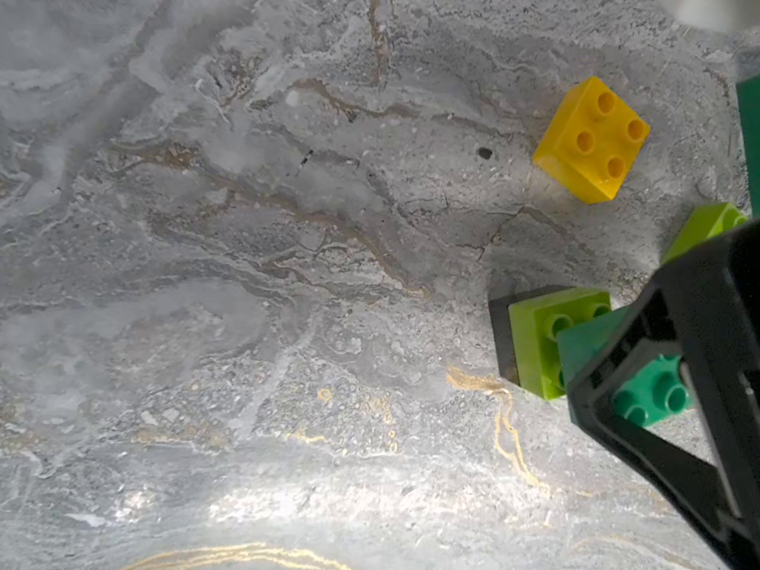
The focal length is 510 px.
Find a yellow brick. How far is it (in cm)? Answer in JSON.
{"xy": [593, 138], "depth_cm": 19.1}
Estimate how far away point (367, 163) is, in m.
0.191
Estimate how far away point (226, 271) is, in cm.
18.2
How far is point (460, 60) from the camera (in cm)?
19.7
